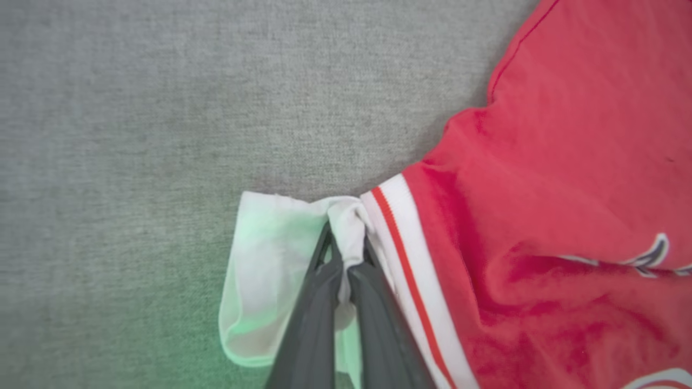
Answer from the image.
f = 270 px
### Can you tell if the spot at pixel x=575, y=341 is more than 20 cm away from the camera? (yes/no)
No.

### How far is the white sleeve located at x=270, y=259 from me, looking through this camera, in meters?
About 0.089 m from the camera.

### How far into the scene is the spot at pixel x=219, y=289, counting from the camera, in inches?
3.7 in from the camera.

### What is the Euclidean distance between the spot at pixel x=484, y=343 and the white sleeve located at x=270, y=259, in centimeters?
Roughly 8.6 cm.

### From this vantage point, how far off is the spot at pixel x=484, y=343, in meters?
Looks like 0.099 m.

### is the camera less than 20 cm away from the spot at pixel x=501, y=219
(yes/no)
Yes.

